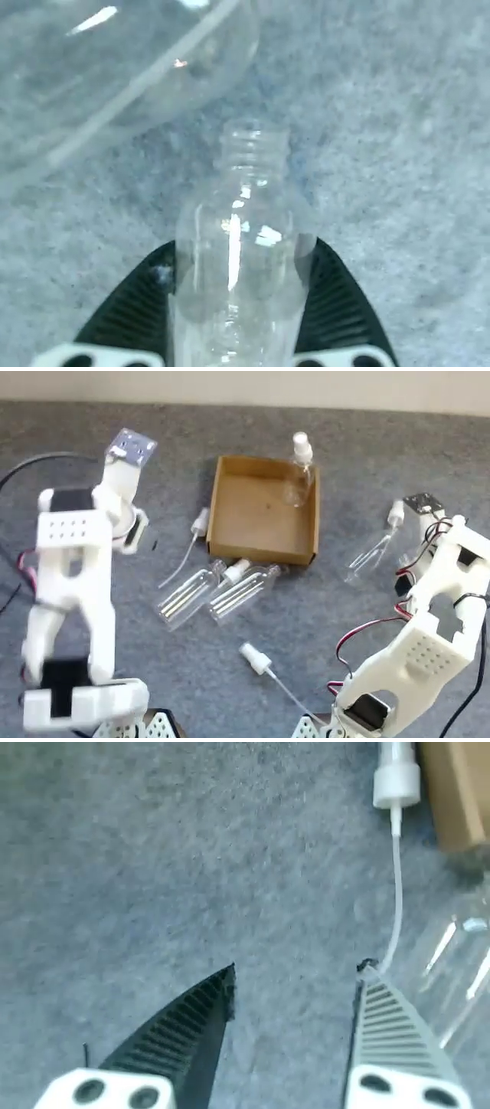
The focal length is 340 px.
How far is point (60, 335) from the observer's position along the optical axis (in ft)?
0.491

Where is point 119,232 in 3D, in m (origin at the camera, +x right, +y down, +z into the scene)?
(-0.049, 0.018, 0.127)

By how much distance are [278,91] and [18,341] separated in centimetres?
15.6

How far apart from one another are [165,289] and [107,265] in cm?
4.7

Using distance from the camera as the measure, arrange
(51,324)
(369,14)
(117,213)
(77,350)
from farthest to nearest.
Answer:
1. (51,324)
2. (117,213)
3. (369,14)
4. (77,350)

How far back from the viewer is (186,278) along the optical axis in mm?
113

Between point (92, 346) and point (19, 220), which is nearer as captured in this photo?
point (92, 346)

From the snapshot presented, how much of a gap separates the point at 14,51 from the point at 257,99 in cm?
7.4

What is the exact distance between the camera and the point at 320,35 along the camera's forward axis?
0.321 ft

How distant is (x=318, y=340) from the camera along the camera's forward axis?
0.267 feet

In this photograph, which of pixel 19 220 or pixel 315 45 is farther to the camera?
pixel 19 220

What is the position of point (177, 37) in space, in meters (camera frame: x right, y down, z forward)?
(-0.022, -0.042, 0.099)

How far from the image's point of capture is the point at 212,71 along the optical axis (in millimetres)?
103

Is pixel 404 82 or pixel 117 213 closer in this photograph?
pixel 404 82

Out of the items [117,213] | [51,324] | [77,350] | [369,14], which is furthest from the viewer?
[51,324]

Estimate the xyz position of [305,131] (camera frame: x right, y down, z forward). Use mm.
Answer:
(17, -17, 109)

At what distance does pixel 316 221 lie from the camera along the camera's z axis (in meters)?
0.122

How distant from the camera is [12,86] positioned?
10.7 centimetres

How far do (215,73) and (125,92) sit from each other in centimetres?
2.8

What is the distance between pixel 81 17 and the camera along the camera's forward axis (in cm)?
9.8

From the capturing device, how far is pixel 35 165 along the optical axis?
118 millimetres

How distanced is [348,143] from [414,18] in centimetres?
3.9

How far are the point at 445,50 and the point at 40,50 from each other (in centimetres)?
11.8
